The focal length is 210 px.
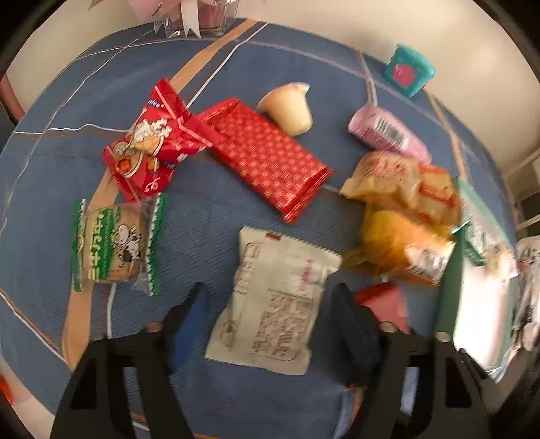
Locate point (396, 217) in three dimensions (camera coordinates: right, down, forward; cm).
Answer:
(8.4, -1.0, 11.9)

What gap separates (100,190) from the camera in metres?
0.123

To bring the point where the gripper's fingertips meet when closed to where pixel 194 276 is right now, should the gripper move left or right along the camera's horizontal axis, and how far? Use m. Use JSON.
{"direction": "left", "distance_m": 0.047}

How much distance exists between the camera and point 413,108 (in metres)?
0.238

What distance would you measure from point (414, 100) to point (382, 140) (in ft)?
0.804

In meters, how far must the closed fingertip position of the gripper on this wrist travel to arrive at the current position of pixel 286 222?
0.045

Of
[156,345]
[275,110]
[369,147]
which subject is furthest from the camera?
[369,147]

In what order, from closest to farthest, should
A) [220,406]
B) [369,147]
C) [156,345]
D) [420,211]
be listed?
[156,345] < [220,406] < [420,211] < [369,147]

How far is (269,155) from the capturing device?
0.146 m

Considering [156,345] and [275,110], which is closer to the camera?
[156,345]

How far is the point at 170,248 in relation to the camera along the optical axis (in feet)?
0.408

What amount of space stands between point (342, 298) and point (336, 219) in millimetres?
68

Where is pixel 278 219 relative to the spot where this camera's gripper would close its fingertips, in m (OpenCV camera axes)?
(0.006, -0.044, 0.012)

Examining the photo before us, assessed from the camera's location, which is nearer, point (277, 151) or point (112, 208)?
point (112, 208)

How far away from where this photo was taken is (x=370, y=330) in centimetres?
7.3

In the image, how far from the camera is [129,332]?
10.3 centimetres

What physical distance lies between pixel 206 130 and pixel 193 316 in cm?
10.8

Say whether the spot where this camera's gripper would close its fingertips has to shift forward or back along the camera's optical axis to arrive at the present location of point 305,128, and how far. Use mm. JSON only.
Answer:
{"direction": "forward", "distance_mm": 26}

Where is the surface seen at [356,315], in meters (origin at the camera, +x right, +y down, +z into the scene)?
(0.041, 0.039, 0.086)

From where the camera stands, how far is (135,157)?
0.349ft

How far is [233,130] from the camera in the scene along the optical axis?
5.85 inches

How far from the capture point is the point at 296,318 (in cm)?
10.8

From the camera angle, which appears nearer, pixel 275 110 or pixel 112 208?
pixel 112 208

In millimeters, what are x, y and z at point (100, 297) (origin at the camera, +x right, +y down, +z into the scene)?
(-118, 45, 104)

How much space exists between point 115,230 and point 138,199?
0.030 metres

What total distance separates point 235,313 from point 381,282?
0.112 metres

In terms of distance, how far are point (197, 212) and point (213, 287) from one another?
51 millimetres
